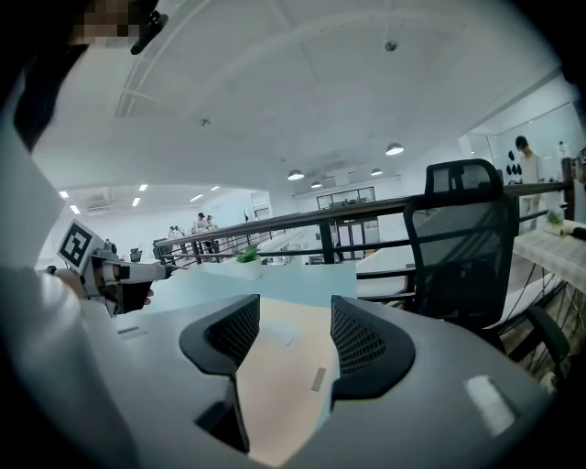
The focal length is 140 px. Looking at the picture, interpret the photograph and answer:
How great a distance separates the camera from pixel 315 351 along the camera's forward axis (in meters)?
0.178

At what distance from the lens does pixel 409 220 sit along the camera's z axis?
1.573 feet

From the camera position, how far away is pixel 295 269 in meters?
0.659

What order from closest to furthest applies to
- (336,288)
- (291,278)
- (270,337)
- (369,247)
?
1. (270,337)
2. (336,288)
3. (291,278)
4. (369,247)

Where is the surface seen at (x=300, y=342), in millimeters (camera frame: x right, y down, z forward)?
(10, 196, 200)

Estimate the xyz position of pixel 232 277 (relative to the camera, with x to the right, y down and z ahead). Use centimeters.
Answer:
(-33.8, 25.9, 68.3)

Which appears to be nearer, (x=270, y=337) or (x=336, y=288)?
(x=270, y=337)

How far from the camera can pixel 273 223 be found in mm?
841

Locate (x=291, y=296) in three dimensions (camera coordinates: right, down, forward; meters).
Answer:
(-0.012, 0.230, 0.443)

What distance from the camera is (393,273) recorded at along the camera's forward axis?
651 millimetres

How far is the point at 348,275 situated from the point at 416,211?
0.392 metres

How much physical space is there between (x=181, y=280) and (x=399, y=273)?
4.228 feet

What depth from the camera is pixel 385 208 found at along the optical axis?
1.943 ft

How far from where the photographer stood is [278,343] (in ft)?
0.659

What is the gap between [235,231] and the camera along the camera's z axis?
971mm

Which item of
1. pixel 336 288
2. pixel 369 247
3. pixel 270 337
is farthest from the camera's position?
pixel 369 247

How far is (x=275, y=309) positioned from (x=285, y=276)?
1.002 ft

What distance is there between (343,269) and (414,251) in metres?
0.307

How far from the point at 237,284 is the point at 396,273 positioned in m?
0.828

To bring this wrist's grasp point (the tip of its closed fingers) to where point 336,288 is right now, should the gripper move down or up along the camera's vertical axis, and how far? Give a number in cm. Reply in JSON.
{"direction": "down", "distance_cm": 14.9}

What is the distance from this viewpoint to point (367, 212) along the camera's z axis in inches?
24.89

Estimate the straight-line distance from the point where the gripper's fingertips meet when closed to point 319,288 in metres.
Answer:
0.397

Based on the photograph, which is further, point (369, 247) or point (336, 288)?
point (369, 247)

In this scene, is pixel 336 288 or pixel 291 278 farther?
pixel 291 278

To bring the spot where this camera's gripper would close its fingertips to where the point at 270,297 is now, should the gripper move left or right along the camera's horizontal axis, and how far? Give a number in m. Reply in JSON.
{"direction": "left", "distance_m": 0.080}

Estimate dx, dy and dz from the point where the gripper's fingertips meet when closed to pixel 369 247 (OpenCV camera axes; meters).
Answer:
(0.403, 0.048, 0.577)

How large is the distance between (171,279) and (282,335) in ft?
3.188
